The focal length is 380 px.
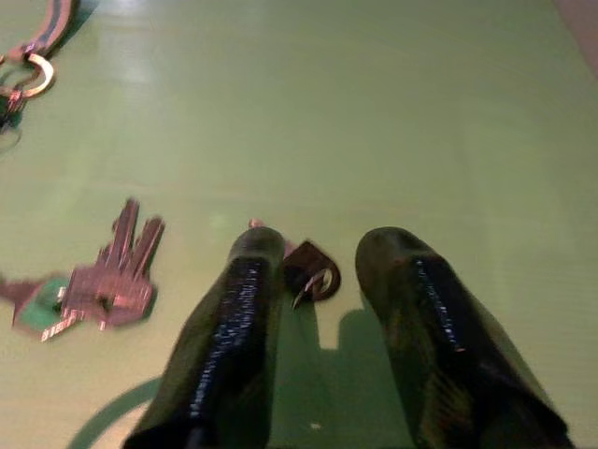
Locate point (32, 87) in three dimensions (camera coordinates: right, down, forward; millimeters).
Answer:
(-136, -69, 188)

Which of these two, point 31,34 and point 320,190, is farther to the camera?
point 31,34

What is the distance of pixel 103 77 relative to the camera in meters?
0.197

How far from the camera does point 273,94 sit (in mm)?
199

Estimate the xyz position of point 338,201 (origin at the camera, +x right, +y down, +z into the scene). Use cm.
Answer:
(1.6, -1.0, 16.2)

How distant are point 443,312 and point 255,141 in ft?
0.446

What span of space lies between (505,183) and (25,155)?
0.218 m

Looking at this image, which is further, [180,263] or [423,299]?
[180,263]

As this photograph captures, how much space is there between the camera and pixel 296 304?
13.5cm

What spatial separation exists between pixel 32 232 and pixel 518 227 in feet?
0.653

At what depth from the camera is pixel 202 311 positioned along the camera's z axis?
6.8 cm

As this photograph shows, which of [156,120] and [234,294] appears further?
[156,120]

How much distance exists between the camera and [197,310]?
7.0cm

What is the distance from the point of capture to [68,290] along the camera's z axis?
0.131 meters

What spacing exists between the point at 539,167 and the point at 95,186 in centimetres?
20.5

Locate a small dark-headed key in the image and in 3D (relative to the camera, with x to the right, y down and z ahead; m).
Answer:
(314, 276), at (0.005, 0.019, 0.139)

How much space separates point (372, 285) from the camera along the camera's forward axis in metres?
0.095

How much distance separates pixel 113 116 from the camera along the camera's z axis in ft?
0.598
